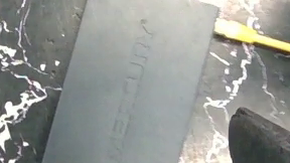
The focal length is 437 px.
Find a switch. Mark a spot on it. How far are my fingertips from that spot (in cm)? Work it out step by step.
Where the fingertips would meet: pixel (97, 114), depth ~ 14.9 cm
Switch: pixel (128, 88), depth ~ 32.7 cm
Ahead = object depth - fingertip depth = 32.7 - 14.9 = 17.8 cm
Right of the fingertips ~ 2.0 cm
Down from the fingertips ~ 0.2 cm
Straight-line distance = sqrt(ahead**2 + right**2 + down**2) = sqrt(17.8**2 + 2.0**2 + 0.2**2) = 17.9 cm
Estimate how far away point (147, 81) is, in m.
0.328
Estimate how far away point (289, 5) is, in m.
0.353
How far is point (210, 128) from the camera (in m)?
0.353
